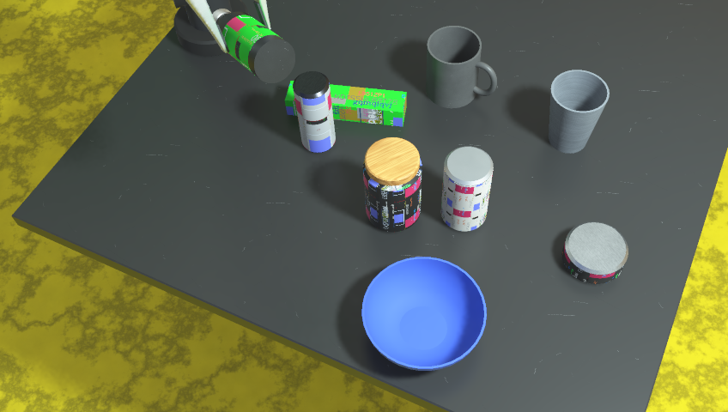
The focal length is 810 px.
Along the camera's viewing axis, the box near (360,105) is 50 in out.
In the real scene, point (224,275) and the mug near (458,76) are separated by 18 in, point to point.
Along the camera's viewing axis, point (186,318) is 75 in out.
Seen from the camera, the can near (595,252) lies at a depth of 44 in.
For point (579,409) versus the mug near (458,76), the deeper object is the mug near (458,76).
